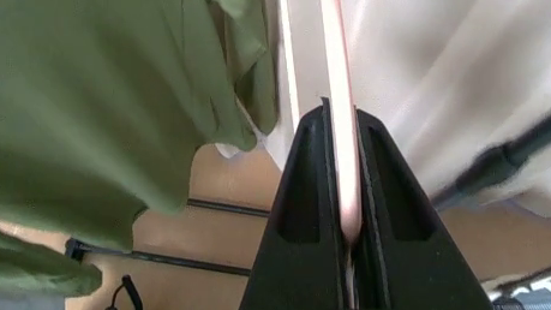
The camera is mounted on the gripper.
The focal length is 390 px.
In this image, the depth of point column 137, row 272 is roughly 103.9 cm.
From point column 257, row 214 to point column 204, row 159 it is 21.3 cm.
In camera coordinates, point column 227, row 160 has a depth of 110.7 cm.
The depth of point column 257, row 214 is 107.2 cm.
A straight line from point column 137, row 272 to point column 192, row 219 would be 18.6 cm long.
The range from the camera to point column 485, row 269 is 105.5 cm.
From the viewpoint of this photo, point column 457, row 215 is 108.3 cm away.
